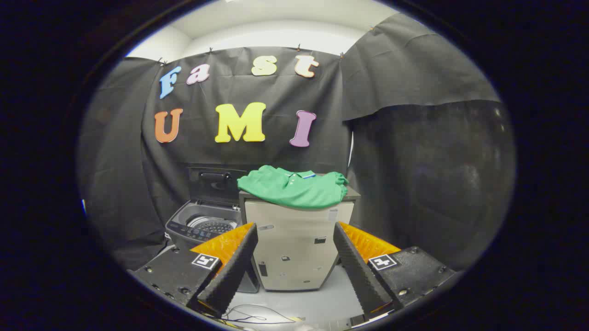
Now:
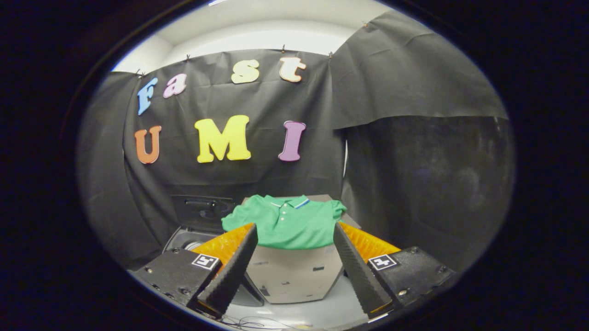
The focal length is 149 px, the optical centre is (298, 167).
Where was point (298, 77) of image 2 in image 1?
[311, 73]
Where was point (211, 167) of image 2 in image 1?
[227, 147]
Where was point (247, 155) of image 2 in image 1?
[262, 138]
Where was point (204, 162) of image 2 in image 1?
[221, 141]
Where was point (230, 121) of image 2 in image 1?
[249, 107]
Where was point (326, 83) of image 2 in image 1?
[336, 80]
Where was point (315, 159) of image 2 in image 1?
[323, 147]
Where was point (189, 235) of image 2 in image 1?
[197, 208]
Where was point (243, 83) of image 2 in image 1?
[262, 76]
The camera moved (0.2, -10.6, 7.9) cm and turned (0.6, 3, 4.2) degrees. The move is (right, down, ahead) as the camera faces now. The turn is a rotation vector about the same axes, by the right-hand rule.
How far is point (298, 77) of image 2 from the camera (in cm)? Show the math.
In image 1: (311, 73)
Lens distortion: too large to triangulate
Estimated depth: about 85.0 cm
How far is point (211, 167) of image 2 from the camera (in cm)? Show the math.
In image 1: (227, 147)
Lens distortion: too large to triangulate
Estimated depth: about 84.2 cm
